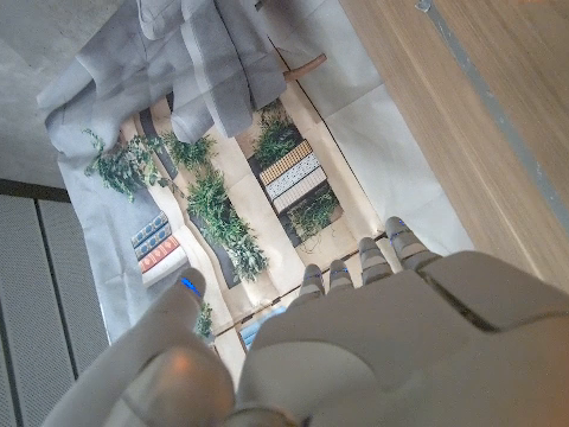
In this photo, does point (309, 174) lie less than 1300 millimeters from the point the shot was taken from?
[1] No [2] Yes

2

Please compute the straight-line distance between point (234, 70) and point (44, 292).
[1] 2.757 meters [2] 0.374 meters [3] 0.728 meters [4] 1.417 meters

4

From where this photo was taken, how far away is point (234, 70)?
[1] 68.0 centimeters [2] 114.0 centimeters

1

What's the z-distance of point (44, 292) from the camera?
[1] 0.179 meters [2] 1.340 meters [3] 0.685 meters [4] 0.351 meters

2

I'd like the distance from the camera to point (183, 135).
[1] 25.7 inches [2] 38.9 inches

1

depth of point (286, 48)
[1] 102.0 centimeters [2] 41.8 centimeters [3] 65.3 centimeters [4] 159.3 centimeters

3

